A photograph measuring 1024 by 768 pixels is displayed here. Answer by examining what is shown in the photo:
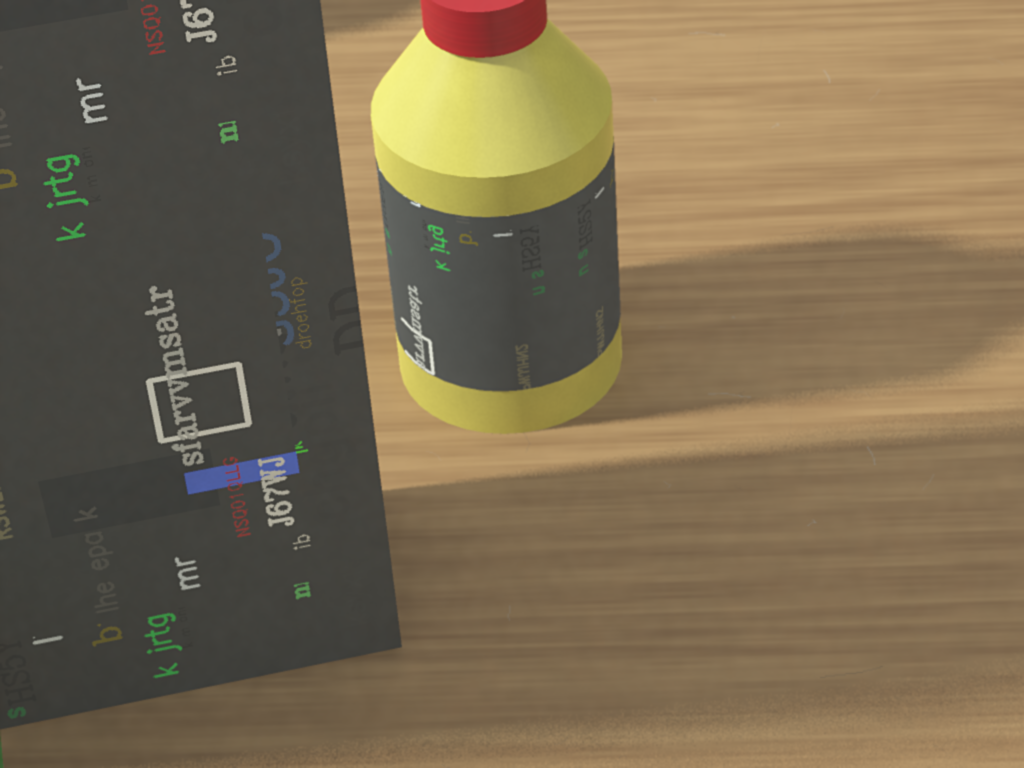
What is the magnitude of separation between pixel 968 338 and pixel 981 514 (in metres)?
0.065

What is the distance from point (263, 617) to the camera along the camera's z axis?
2.026 feet

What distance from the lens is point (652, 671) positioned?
626 mm

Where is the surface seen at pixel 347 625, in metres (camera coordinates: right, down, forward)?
(-0.039, 0.057, 0.626)

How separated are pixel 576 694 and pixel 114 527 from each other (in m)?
0.116

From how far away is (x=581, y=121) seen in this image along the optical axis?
2.093 feet

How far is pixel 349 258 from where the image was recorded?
0.553 metres

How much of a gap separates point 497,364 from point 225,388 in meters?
0.118

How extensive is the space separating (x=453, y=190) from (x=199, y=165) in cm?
11.8

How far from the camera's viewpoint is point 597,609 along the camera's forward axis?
0.641 meters

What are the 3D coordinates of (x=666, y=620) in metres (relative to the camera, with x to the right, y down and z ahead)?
(0.037, 0.057, 0.637)

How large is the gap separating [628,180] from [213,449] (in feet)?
0.723

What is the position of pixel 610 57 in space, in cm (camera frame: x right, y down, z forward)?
(3.0, -9.9, 80.7)

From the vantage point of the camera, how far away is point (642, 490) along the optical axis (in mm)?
670

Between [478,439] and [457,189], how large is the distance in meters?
0.080

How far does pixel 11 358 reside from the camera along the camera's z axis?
1.805 ft

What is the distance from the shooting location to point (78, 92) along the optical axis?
51.1 cm

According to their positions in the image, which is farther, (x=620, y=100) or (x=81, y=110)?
(x=620, y=100)

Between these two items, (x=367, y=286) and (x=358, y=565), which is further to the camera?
(x=367, y=286)

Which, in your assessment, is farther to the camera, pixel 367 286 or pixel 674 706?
pixel 367 286

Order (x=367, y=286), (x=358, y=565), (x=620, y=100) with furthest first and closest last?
(x=620, y=100)
(x=367, y=286)
(x=358, y=565)

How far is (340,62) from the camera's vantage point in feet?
2.668

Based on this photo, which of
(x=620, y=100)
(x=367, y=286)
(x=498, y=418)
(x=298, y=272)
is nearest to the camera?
(x=298, y=272)
